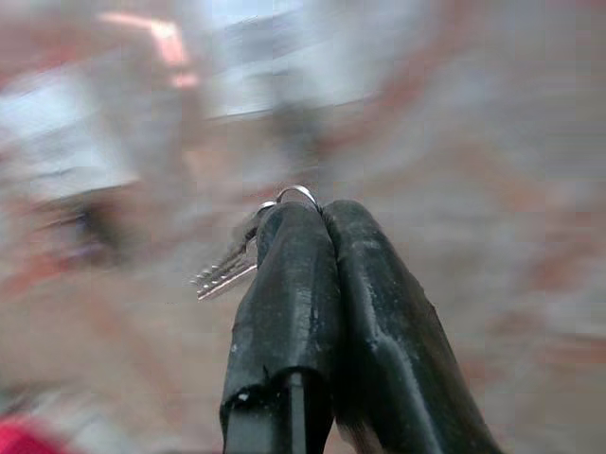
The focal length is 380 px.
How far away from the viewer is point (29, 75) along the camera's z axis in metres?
0.309

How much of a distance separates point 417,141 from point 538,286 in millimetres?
144

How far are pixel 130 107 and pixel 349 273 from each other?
0.292m

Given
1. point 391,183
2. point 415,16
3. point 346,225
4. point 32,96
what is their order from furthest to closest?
point 32,96 > point 391,183 > point 415,16 > point 346,225

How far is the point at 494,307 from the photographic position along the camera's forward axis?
11.71 inches

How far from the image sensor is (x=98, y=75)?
293 millimetres

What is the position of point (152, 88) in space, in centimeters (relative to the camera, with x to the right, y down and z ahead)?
(-11.3, -10.0, 28.7)

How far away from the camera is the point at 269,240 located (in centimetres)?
7.9

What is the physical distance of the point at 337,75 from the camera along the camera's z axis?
249 millimetres

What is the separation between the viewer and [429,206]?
0.901 ft

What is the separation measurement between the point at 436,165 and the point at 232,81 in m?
0.155

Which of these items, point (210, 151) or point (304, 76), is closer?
point (304, 76)

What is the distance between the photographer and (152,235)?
1.148 feet

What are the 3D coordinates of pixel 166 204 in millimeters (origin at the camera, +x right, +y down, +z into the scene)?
(-119, -13, 331)

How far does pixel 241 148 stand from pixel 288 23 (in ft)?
0.304

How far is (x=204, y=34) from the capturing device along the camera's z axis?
0.259 metres

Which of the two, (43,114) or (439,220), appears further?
(43,114)

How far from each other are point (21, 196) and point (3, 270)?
129mm

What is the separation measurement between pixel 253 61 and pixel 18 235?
0.332 m

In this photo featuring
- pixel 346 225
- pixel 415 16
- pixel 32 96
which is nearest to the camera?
pixel 346 225

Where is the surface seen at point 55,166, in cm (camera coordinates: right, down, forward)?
(-22.5, -4.8, 34.4)

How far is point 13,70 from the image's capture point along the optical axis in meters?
0.311

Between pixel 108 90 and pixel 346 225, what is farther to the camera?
pixel 108 90
